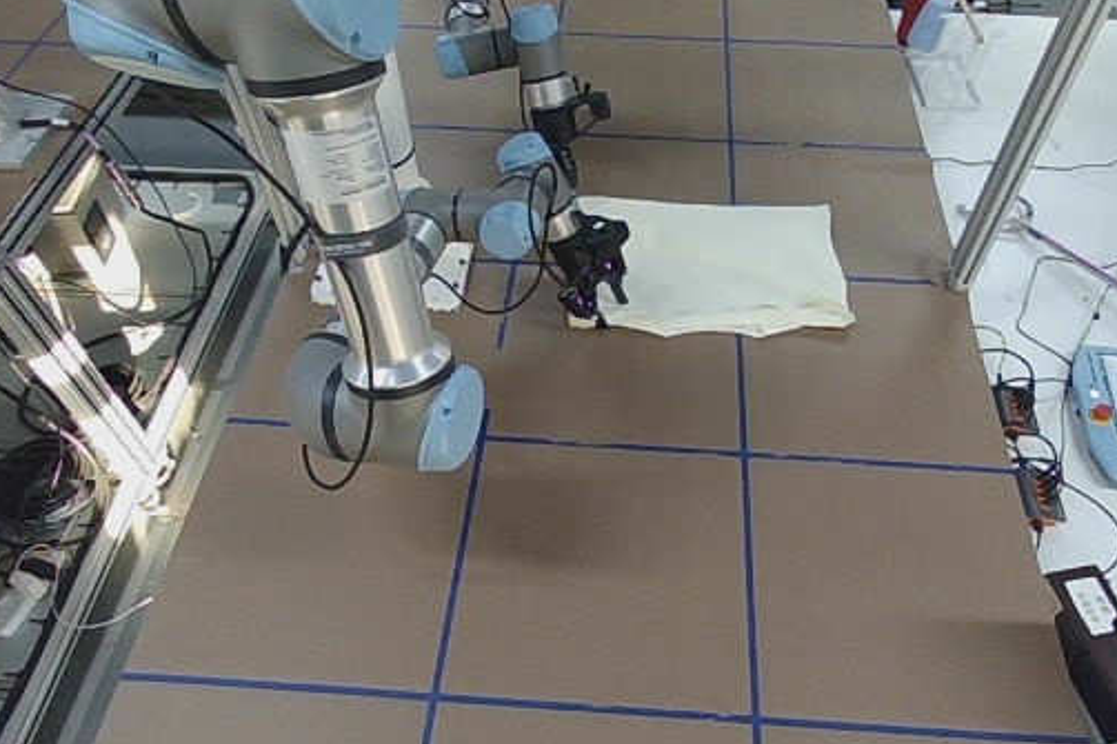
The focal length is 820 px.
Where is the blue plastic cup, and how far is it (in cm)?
(927, 23), 194.7 cm
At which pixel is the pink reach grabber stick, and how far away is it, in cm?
(1022, 223), 168.5 cm
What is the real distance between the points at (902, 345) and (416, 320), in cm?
88.7
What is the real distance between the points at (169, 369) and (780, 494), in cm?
180.9
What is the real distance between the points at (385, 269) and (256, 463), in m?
0.580
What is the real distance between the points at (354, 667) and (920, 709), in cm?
70.9
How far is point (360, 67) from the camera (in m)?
0.652
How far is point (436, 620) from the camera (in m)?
1.080
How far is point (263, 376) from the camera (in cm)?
131.5
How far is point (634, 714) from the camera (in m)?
1.006
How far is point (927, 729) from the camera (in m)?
0.999
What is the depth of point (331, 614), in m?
1.085
